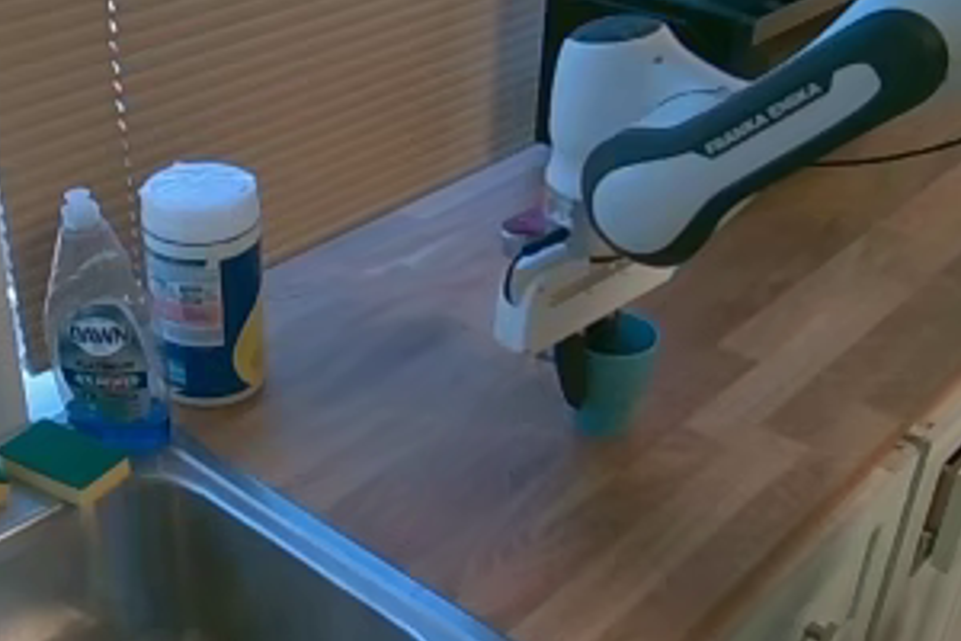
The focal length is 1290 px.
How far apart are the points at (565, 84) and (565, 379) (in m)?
0.28
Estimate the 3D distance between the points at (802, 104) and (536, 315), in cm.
29.4
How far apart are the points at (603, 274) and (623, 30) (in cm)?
21.0
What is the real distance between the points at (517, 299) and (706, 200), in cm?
20.9
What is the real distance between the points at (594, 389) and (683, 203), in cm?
33.2
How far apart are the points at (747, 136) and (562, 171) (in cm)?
21.1
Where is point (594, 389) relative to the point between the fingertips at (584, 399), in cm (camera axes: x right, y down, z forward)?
0.9, -0.9, 0.0
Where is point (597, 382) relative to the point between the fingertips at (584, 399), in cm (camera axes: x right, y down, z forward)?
1.0, -1.5, -0.6
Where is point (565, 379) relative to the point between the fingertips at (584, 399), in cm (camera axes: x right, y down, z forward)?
-2.2, -1.8, -2.6
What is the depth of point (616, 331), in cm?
111.5
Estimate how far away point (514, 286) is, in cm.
101.0
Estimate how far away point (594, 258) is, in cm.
103.5
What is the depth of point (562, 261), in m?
1.02
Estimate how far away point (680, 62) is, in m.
0.93
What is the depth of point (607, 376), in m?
1.14
